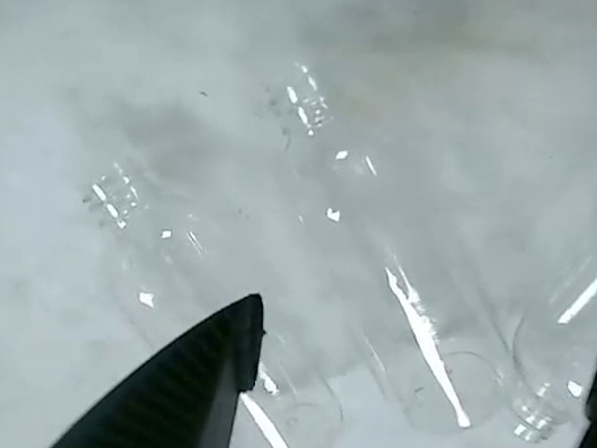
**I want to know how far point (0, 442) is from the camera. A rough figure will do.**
The range from the camera to point (0, 442) is 0.24 m.

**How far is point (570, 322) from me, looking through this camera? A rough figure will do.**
Point (570, 322) appears at a camera distance of 0.22 m.

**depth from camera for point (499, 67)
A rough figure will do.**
Point (499, 67) is at a depth of 0.18 m.

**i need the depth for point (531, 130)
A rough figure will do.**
By my estimate, point (531, 130) is 0.18 m from the camera.

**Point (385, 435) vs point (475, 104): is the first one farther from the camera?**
Yes.

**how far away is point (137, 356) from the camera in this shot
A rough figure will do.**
The scene depth at point (137, 356) is 0.22 m.

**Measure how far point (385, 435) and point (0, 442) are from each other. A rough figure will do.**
Taking depth into account, point (385, 435) and point (0, 442) are 0.16 m apart.

